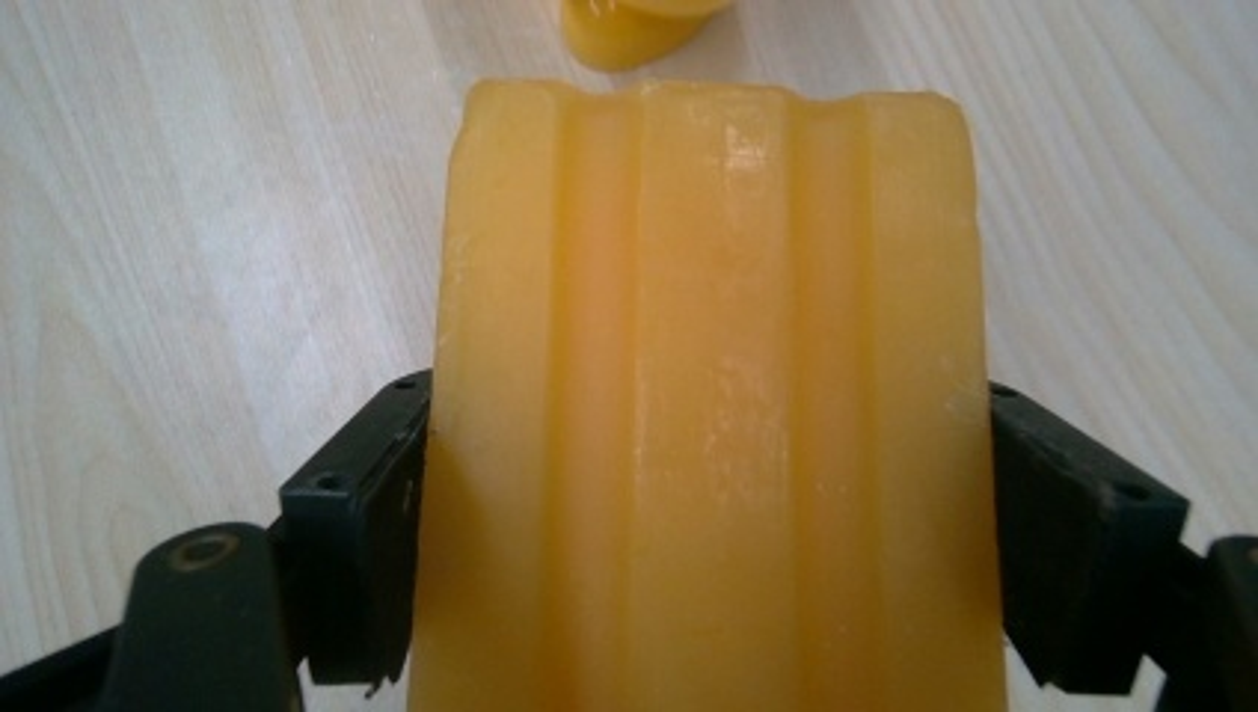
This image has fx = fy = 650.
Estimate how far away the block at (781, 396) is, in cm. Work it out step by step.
True size: about 6.6 cm
Endpoints: (434, 396), (989, 396)
Size in pixels = 989 - 434 = 555 px
Depth = focal length * true size / size in pixels = 650 * 6.6 / 555 = 7.7 cm
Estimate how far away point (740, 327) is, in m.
0.077
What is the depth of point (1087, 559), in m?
0.064
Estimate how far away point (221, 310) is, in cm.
15.9
